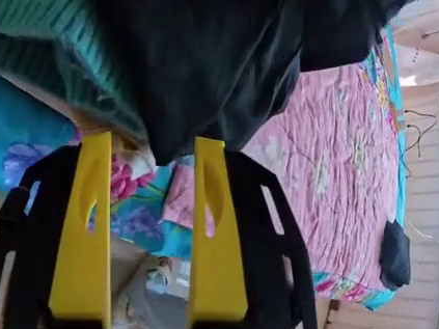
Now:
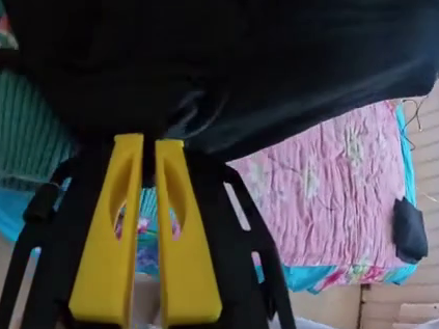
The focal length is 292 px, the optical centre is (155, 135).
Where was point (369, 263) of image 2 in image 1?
[356, 279]
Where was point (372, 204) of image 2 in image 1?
[368, 219]
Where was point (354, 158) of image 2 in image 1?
[359, 167]
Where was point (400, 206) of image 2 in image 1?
[391, 227]
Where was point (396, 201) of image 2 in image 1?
[388, 223]
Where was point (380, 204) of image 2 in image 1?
[375, 221]
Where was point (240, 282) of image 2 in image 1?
on the gripper
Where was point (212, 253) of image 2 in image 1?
on the gripper
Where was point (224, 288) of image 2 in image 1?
on the gripper
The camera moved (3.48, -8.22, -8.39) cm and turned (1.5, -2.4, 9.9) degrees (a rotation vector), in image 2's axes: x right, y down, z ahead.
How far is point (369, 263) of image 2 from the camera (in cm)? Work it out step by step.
In image 1: (356, 279)
Lens distortion: too large to triangulate
Depth ~ 89.1 cm
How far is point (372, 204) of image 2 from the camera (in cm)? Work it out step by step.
In image 1: (368, 219)
Lens distortion: too large to triangulate
Depth ~ 96.5 cm
